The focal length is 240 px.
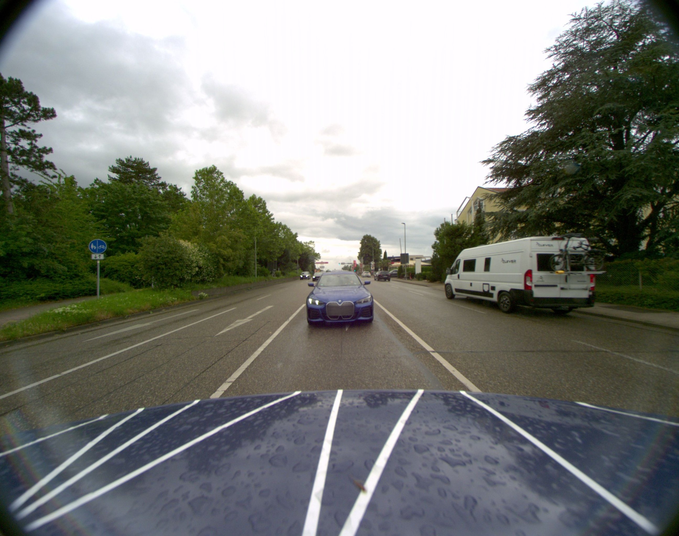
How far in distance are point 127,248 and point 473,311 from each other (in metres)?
41.0

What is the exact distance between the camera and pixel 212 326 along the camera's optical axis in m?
7.62

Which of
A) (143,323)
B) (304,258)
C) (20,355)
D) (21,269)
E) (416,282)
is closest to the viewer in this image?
(20,355)

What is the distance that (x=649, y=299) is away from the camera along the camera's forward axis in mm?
7915

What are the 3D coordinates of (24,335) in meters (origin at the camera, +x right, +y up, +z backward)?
(-8.38, -1.70, -6.31)

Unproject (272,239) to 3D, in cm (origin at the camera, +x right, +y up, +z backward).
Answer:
(-869, 396, -3043)

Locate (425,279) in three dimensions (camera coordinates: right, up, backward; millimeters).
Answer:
(11021, -1154, -30989)

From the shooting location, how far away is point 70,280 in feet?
52.6

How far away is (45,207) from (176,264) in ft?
43.5

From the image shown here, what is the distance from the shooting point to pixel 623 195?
29.9 feet

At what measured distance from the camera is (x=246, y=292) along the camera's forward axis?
68.7 feet

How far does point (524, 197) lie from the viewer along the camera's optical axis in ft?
42.2

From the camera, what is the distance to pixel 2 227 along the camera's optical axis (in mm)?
13553

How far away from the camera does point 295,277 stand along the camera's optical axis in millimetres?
49555

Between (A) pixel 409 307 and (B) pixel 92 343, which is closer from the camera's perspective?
(B) pixel 92 343

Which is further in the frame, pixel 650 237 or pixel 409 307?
pixel 650 237

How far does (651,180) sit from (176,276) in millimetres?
22219

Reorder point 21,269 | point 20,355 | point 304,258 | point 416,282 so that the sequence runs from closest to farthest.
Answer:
point 20,355
point 21,269
point 416,282
point 304,258

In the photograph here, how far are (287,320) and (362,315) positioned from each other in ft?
9.14

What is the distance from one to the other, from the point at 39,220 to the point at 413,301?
23.1 meters

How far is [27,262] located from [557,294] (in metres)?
24.4

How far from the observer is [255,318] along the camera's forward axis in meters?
8.65

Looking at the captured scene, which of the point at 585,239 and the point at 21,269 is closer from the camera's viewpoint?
the point at 585,239
